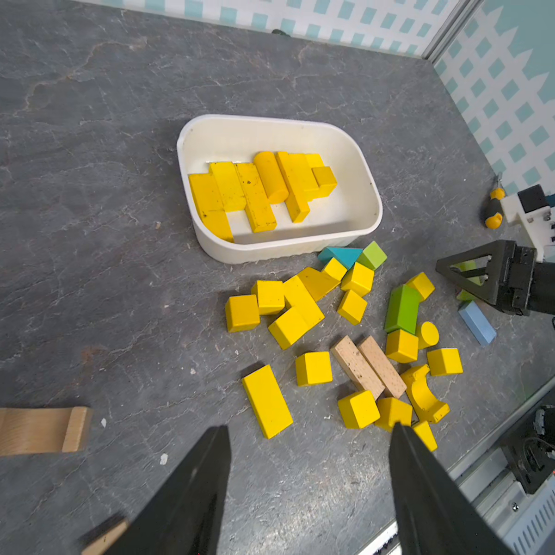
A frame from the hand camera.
I want to know how far the long yellow bar at <268, 401> is from the camera.

About 311 millimeters.

How far must I translate sideways so my jaws align with the long yellow bar at <268, 401>?

It's 39 millimeters to the left.

